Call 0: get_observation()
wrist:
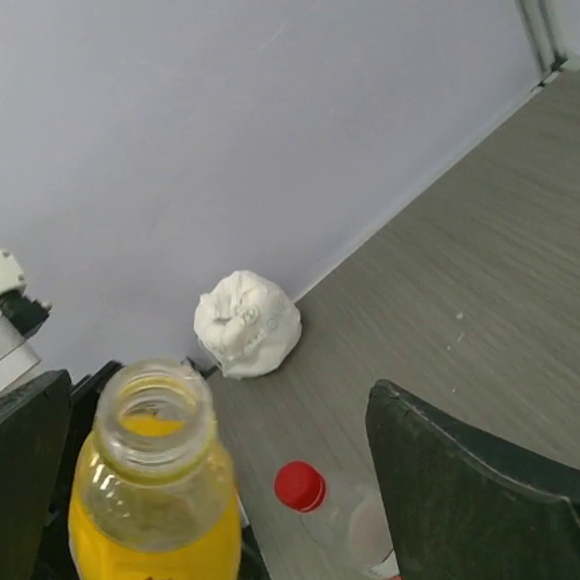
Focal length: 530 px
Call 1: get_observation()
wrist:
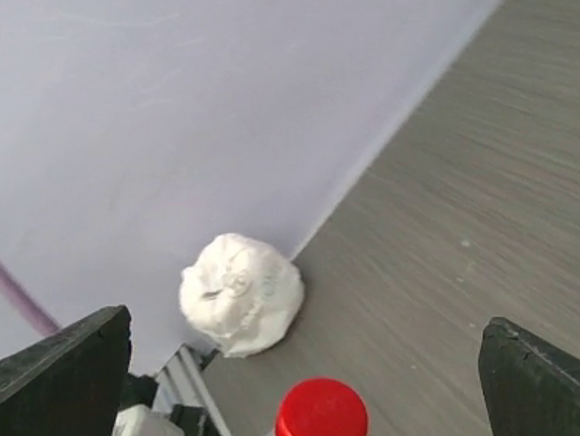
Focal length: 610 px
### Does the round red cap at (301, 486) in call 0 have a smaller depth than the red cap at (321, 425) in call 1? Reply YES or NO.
NO.

